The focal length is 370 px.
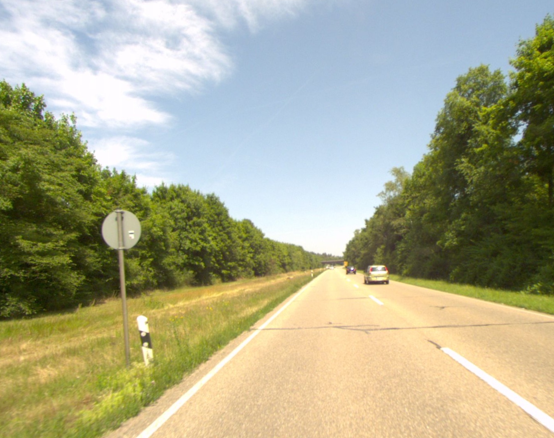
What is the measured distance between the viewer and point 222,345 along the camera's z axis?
7727mm

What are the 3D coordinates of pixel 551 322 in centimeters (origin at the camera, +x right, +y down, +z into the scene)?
(722, 266, 866)

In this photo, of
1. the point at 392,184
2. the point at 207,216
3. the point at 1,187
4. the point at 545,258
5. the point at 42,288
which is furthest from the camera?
the point at 207,216

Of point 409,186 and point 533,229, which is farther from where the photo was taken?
point 409,186

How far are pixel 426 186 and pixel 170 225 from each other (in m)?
29.0

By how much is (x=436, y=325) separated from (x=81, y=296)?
2483cm

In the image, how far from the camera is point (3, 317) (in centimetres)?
2051

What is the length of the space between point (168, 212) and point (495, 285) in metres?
39.2

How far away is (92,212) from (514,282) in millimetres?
27609

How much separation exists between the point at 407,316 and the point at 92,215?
2471cm

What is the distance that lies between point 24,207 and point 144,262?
1414cm

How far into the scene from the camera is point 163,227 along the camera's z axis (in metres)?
40.1

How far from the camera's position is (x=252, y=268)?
80.6m

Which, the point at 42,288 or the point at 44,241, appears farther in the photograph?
the point at 42,288

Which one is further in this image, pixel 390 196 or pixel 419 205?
pixel 390 196

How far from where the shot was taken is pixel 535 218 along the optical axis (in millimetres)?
17734

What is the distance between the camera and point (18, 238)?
779 inches

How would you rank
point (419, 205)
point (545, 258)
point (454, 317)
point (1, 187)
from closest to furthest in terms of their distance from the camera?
point (454, 317)
point (545, 258)
point (1, 187)
point (419, 205)

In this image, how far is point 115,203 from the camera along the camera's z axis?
100 feet

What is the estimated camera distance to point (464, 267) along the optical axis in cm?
2426

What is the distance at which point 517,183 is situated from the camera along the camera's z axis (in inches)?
1035

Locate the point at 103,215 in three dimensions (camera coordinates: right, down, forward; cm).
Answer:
(-1324, -3, 3162)

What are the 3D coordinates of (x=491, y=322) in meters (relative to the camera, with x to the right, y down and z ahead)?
(5.83, 2.75, 9.15)
